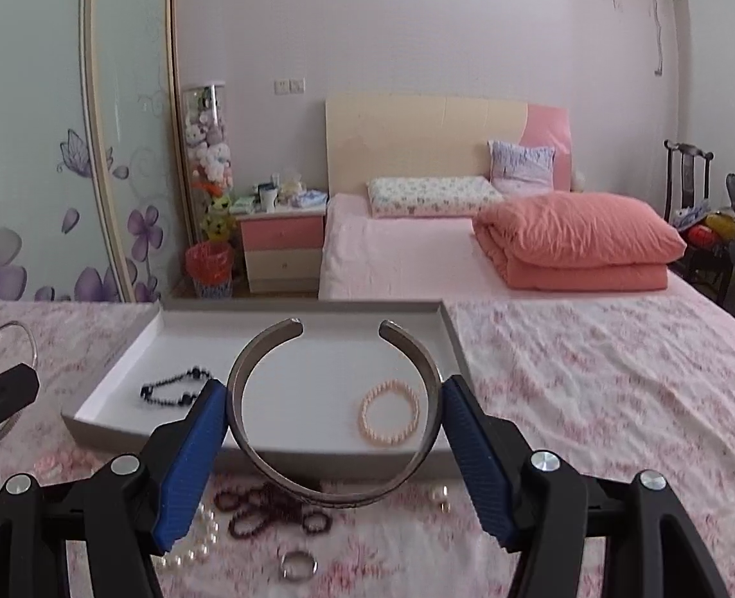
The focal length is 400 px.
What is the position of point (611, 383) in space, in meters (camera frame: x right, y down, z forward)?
(0.242, 0.085, 0.332)

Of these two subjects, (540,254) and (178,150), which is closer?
(540,254)

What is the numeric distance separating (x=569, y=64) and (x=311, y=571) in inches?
108.76

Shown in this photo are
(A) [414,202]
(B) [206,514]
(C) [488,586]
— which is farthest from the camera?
(A) [414,202]

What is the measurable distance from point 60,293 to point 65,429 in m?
1.20

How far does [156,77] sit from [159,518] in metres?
2.32

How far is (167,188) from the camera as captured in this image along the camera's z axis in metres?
1.96

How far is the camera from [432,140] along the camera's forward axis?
6.896ft

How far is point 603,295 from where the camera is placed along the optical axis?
114.6 centimetres

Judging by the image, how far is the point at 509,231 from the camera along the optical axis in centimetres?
120.3

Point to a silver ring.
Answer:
(296, 564)

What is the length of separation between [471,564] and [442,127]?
2.22 metres

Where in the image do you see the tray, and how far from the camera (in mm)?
(131, 432), 237 mm

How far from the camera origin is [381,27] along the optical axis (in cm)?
187.2

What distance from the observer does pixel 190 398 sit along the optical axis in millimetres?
315

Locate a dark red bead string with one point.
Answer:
(266, 512)

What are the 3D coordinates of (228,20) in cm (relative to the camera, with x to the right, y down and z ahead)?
(-77.8, -161.8, 178.2)

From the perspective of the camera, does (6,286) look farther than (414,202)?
No

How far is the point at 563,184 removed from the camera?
2146 millimetres

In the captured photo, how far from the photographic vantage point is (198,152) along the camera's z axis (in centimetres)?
193.1

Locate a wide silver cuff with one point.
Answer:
(266, 460)
